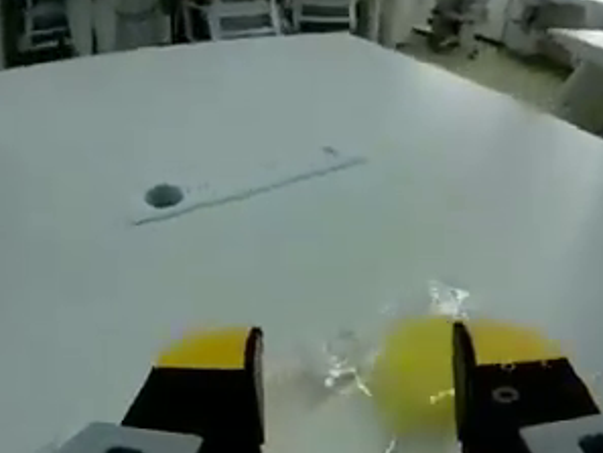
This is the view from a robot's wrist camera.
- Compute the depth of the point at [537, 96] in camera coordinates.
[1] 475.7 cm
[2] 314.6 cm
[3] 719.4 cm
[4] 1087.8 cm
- 2
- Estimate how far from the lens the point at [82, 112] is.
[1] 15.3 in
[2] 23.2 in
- 2
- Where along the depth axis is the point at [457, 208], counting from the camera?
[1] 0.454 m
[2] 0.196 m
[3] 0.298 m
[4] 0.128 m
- 1
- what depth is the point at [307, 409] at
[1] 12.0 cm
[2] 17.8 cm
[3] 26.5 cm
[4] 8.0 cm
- 3
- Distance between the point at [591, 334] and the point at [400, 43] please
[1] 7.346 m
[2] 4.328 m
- 2
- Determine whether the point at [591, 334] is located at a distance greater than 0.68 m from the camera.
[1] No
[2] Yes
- 1
